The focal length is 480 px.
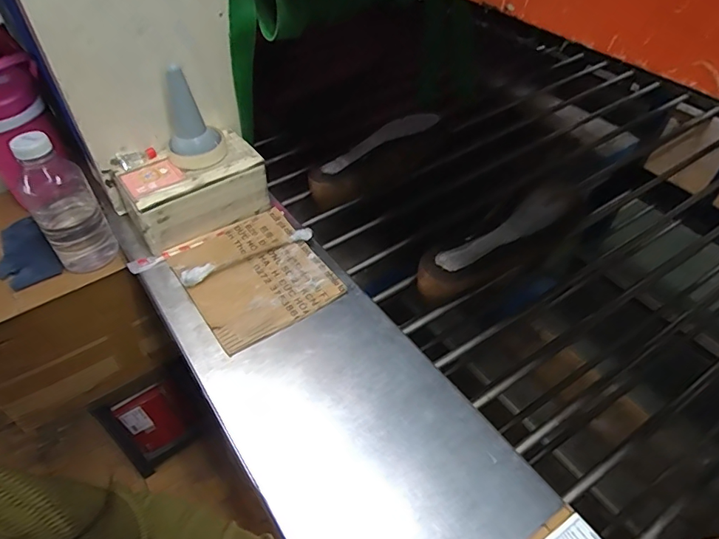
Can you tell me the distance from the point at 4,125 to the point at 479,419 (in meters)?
0.801

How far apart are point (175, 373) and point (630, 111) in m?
1.194

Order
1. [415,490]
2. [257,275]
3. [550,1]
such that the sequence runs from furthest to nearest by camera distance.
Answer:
[257,275] > [415,490] > [550,1]

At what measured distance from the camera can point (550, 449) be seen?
814mm

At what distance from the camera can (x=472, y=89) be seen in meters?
1.169

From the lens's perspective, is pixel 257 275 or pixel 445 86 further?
pixel 445 86

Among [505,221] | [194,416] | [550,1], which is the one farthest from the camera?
[194,416]

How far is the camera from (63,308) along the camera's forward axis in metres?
0.732

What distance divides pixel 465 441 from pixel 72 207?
0.654 metres

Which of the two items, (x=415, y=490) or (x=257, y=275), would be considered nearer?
(x=415, y=490)

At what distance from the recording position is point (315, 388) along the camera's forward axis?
1.770ft

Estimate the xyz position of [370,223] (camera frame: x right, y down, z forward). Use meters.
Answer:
(0.017, -0.077, 0.805)

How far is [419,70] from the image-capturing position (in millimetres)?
1031

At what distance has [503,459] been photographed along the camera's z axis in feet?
1.628

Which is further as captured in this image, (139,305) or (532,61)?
(532,61)

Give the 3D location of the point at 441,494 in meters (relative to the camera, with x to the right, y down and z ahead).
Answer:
(0.077, 0.215, 0.466)

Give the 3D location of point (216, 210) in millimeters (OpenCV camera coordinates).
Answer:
(-209, -87, 682)

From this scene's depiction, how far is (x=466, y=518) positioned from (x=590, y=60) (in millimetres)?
1212

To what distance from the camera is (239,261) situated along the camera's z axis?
25.45 inches

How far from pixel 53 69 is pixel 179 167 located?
0.616 ft

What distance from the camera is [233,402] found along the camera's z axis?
1.706 feet

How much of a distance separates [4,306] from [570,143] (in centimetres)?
106.6

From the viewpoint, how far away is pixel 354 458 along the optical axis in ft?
1.600
